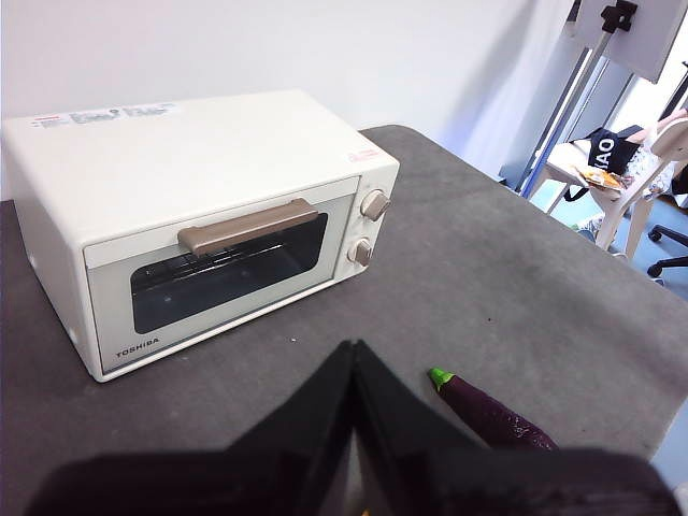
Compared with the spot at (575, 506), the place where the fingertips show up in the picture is higher.
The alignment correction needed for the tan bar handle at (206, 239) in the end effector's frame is 124 millimetres left and 59 millimetres down.
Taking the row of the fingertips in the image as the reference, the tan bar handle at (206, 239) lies above it.
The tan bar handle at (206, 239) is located 320 millimetres from the end effector's fingertips.
